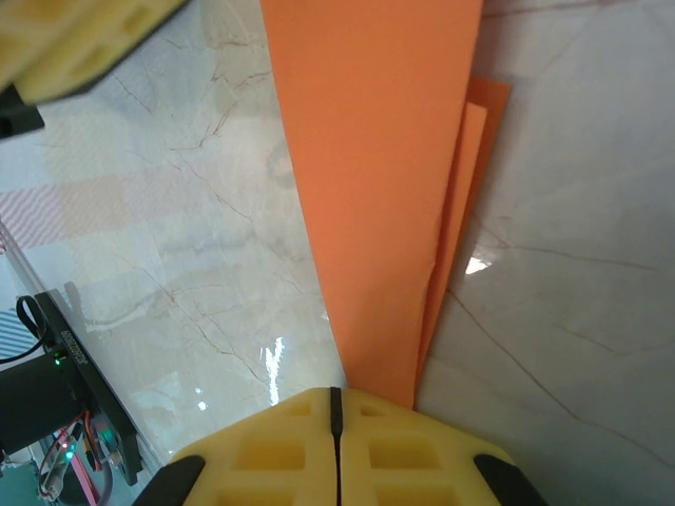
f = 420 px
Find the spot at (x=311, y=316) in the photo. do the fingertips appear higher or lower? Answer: lower
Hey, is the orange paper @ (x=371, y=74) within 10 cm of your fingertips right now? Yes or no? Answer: yes
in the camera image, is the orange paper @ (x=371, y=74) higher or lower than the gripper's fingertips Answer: higher
